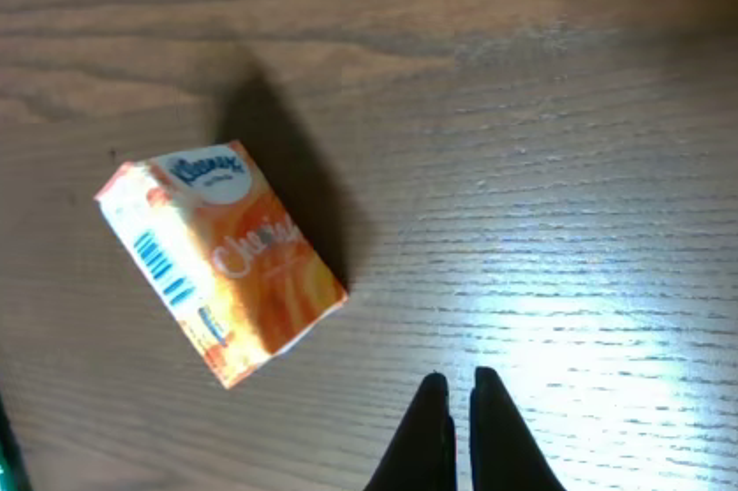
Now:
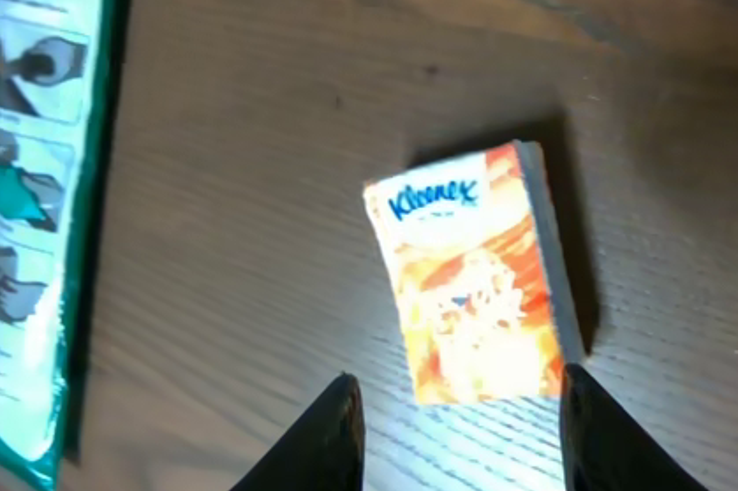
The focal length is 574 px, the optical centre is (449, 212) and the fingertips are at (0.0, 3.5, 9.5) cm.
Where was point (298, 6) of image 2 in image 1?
[18, 135]
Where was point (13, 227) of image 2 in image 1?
out of view
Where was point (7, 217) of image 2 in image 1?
out of view
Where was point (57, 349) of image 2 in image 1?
out of view
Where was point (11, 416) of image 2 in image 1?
out of view
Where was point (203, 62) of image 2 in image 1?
out of view
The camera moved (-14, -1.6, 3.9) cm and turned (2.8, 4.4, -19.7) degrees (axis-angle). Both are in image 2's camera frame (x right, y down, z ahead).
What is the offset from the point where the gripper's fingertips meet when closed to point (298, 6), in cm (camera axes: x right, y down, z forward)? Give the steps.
Same point in image 1: (18, 135)
Lens distortion: small
Without the rotation = (18, 135) rotated by (-2.8, -4.4, 19.7) degrees = (2, 4)
Shift in x = 2 - 298 = -296 px
Pixels from centre = 2 - 449 = -447 px
Depth = (focal length · move right - pixels from centre · move ahead) / shift = (574 · (-14) - (-447) · 3.9) / (-296) = (-8036 - (-1743.3)) / (-296) = -6292.7 / (-296) = 21.3 cm
Right of the camera = (x - centre x) · depth / focal length = (298 - 449) · 21.3 / 574 = -5.6 cm
Down from the camera = (y - centre y) · depth / focal length = (6 - 212) · 21.3 / 574 = -7.6 cm
From the fingertips = (right, down, depth) - fingertips = (-5.6, -7.6, 21.3) - (0.0, 3.5, 9.5) = (-5.6, -11.1, 11.8) cm
Between the fingers? no
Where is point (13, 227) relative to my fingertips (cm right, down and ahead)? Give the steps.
Same point in image 1: out of view, so can't triangulate
Depth by eye ≈ 24.6 cm
Right of the camera ≈ -19.0 cm
Down from the camera ≈ 0.7 cm
From the fingertips = (right, down, depth) - fingertips = (-19.0, 0.7, 24.6) - (0.0, 3.5, 9.5) = (-19.0, -2.8, 15.1) cm
Between the fingers? no
